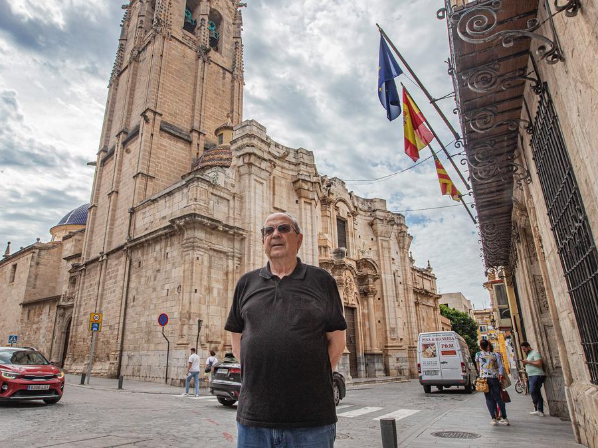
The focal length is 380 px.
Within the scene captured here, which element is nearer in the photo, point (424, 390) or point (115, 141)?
point (424, 390)

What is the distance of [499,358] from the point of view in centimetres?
734

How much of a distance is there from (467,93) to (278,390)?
4717 mm

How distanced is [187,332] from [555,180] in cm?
1370

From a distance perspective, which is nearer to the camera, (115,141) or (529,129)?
(529,129)

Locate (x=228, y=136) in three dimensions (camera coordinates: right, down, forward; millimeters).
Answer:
(-4748, -5794, 24955)

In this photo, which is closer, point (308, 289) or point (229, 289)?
point (308, 289)

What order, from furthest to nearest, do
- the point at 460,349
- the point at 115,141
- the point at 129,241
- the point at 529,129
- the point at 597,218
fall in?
the point at 115,141, the point at 129,241, the point at 460,349, the point at 529,129, the point at 597,218

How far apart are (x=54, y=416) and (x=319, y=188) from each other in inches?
722

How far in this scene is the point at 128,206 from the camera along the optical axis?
69.3ft

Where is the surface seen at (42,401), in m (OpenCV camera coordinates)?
(-6.43, 4.46, 9.14)

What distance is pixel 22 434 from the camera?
5.38 metres

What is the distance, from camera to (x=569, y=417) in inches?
321

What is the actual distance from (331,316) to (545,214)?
4964 mm

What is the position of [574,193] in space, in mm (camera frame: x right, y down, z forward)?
(2763, -309, 4051)

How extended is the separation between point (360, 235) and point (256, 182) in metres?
10.9

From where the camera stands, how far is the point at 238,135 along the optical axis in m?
20.1

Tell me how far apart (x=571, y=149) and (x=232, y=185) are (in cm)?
1632

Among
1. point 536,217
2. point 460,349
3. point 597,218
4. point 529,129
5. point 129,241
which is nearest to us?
point 597,218

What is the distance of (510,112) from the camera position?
226 inches

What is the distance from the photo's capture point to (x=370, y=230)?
2890 centimetres

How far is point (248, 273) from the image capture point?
2.47m

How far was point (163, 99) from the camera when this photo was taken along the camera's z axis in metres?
23.2
